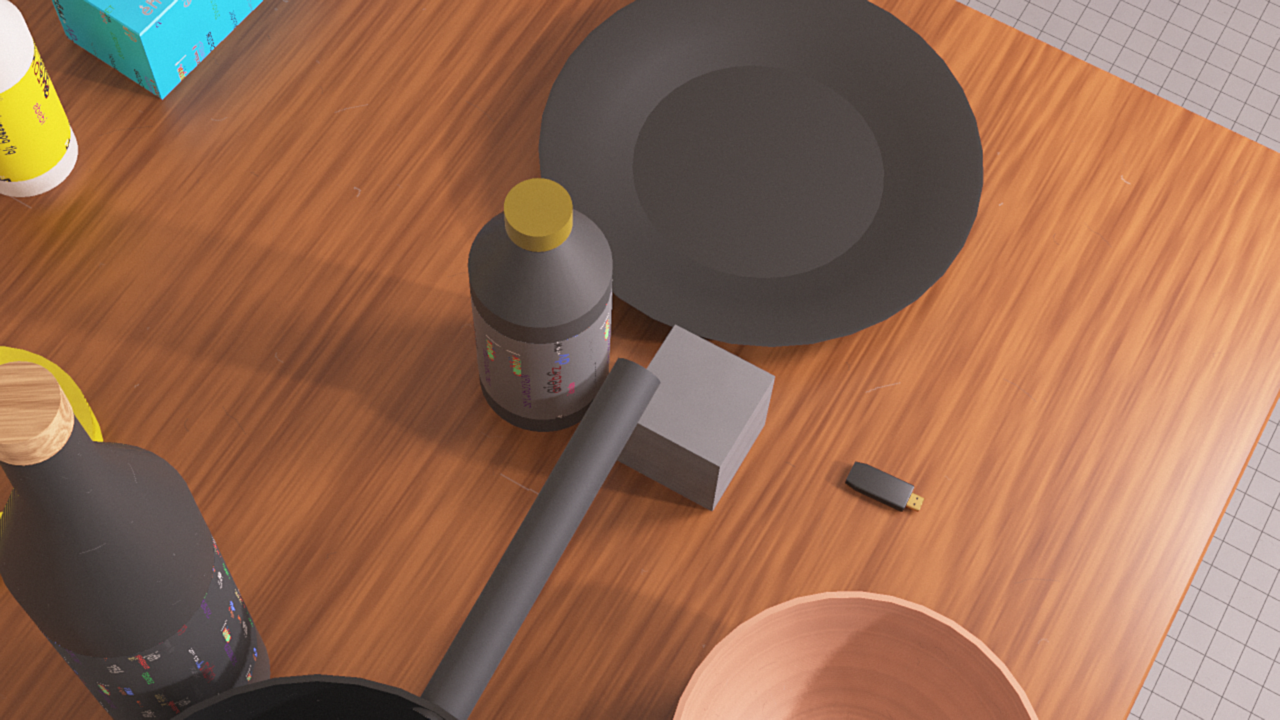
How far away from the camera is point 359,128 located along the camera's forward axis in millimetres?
1005

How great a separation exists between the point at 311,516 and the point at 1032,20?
5.128ft

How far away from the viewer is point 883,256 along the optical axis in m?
0.966

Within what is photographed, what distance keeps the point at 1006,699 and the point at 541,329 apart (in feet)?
0.881

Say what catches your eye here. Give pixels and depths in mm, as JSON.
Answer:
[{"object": "bottle", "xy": [116, 561], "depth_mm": 662}, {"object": "plug", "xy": [883, 487], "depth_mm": 910}]

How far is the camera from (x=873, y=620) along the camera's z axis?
84.0 cm

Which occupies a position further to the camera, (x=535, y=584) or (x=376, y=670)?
(x=376, y=670)

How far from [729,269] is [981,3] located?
1.388 metres

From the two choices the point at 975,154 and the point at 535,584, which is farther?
the point at 975,154

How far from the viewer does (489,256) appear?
2.695 feet

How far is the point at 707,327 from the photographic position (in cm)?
93.0

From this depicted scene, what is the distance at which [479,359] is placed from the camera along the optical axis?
0.897 meters

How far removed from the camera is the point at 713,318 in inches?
36.88

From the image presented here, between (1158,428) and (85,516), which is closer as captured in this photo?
(85,516)

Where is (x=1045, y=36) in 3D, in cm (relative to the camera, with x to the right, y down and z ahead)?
(49.6, -39.6, 222.4)

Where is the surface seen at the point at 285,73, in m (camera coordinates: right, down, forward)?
(-0.199, -0.161, 1.020)

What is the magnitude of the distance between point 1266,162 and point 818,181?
0.253 m

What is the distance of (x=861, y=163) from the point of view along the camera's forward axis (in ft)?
3.280
